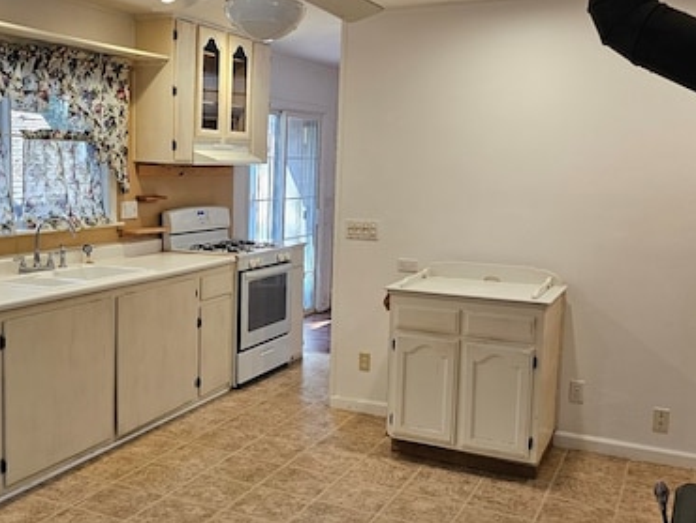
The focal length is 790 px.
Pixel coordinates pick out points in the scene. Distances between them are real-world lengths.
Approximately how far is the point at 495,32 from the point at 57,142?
8.24 feet

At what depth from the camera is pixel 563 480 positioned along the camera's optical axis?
4.00m

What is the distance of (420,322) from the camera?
159 inches

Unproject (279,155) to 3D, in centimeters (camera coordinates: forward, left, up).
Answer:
(728, 64, 99)

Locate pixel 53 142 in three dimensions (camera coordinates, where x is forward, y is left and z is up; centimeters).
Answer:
(428, 165, 67)

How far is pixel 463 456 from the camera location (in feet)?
13.6

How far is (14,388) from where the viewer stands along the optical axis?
3.30 metres

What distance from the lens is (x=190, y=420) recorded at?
453 centimetres

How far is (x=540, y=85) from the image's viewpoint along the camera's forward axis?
4.37 metres

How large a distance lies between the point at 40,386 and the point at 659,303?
10.2 feet

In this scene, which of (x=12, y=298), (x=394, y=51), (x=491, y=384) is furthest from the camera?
(x=394, y=51)

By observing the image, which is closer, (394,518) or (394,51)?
(394,518)

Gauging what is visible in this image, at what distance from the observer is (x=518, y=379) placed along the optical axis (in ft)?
12.8

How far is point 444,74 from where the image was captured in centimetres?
456

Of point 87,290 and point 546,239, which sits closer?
point 87,290

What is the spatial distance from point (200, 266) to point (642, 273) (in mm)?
2434

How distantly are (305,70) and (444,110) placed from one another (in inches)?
123

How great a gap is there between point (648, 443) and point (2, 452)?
10.7 ft

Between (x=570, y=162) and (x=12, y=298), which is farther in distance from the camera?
(x=570, y=162)

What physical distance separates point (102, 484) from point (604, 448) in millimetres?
2656

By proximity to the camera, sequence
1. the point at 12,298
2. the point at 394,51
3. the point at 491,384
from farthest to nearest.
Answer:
the point at 394,51 > the point at 491,384 > the point at 12,298

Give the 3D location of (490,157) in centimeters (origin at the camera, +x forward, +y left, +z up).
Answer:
(452, -79, 58)

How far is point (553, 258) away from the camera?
14.6 feet
